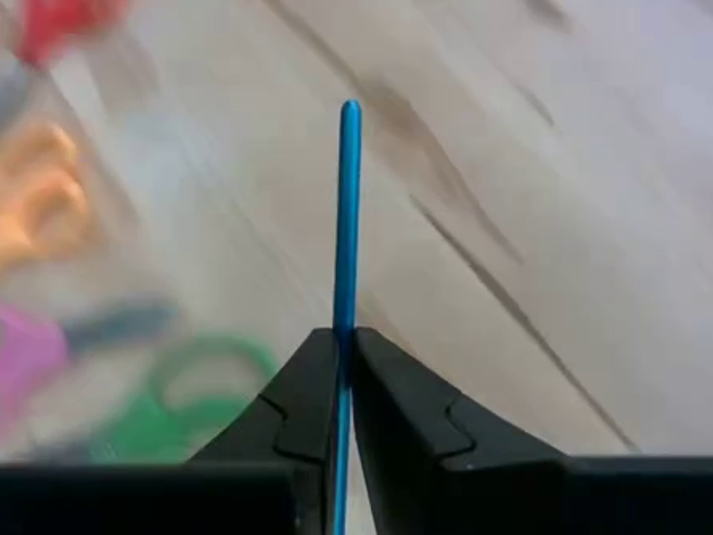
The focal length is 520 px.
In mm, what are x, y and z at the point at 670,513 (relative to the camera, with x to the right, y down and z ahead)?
(22, 17, 38)

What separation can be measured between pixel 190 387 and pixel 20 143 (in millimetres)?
140

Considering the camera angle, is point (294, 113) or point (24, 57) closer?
point (294, 113)

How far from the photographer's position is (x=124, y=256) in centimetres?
20.9

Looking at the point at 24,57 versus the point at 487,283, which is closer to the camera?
the point at 487,283

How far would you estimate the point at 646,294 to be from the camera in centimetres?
17.8

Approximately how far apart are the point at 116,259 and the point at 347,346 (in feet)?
0.476

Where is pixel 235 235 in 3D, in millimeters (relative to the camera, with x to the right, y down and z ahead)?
(-48, -13, 204)

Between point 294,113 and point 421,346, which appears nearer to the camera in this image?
point 421,346

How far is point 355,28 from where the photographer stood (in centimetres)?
21.4

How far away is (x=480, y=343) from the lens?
0.183m

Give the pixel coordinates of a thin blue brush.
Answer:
[349,208]

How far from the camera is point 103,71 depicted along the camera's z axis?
22.9 centimetres

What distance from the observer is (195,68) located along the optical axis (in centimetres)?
22.2

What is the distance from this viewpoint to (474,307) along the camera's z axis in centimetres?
18.5

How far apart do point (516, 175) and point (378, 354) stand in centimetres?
12.1

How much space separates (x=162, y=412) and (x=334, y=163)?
0.114 metres

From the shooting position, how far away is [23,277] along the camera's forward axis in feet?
0.703
